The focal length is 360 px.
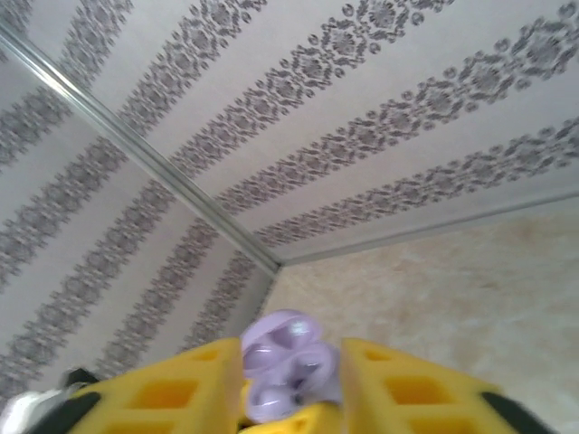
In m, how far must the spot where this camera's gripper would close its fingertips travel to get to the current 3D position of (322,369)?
0.063

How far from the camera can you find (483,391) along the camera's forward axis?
0.064m

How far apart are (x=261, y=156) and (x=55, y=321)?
47.7cm

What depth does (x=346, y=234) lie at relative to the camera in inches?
30.18

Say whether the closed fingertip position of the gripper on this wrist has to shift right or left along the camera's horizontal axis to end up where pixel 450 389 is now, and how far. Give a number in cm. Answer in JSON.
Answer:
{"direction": "right", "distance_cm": 2.9}

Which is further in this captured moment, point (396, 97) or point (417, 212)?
point (417, 212)

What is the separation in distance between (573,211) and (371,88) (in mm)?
311

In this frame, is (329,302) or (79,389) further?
(329,302)

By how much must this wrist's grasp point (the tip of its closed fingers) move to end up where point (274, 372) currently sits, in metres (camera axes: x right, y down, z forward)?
(-0.008, 0.034, 0.069)

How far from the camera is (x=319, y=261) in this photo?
80.2 cm

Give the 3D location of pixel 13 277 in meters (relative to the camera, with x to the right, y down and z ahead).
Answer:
(-0.474, 0.097, 0.603)

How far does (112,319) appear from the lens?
27.17 inches

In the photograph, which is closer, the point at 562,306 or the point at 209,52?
the point at 562,306

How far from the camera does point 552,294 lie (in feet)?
1.348

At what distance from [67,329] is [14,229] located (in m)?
0.201

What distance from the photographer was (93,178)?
723 millimetres

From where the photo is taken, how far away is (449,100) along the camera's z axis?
465 mm

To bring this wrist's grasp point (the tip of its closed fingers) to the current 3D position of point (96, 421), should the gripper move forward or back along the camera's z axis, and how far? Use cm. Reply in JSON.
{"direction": "back", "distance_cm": 3.7}

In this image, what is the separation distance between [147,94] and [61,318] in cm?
44.2

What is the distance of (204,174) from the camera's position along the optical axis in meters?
0.803

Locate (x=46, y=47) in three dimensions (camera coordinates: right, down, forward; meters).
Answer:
(-0.467, -0.333, 0.676)

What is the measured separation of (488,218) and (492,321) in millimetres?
183

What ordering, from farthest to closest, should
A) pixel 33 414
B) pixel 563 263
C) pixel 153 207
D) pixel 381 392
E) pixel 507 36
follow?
pixel 153 207
pixel 563 263
pixel 507 36
pixel 33 414
pixel 381 392

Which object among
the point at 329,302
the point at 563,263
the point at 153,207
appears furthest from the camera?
the point at 153,207

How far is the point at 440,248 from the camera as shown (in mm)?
578

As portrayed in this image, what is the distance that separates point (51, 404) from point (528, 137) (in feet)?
1.803

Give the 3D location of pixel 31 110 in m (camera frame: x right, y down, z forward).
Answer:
(-0.496, -0.211, 0.675)
